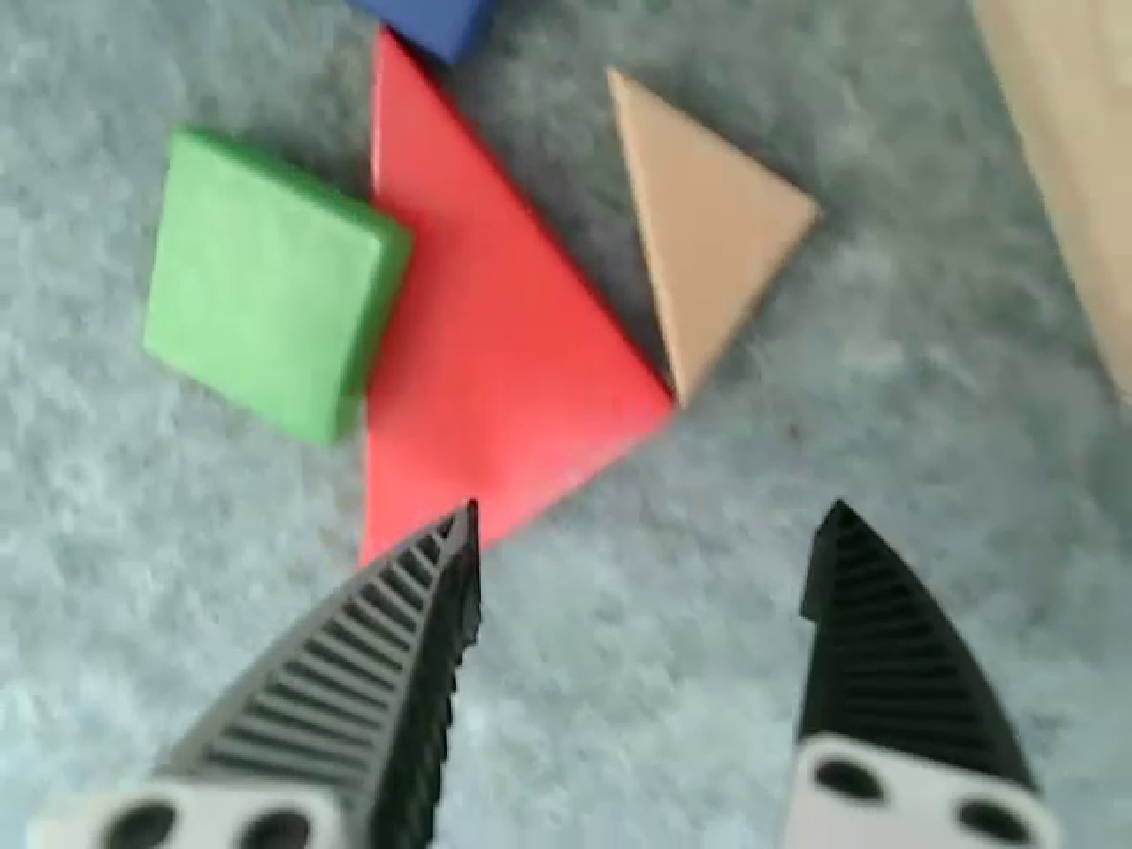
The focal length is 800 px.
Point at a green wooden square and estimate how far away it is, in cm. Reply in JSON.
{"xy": [267, 285], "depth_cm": 13.7}
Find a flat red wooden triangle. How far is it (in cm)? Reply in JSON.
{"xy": [480, 391], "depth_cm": 14.9}
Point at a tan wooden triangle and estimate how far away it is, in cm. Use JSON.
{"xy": [708, 213], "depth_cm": 12.7}
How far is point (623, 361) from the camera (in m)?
0.144
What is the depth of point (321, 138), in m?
0.142
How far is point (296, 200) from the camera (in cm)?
13.1
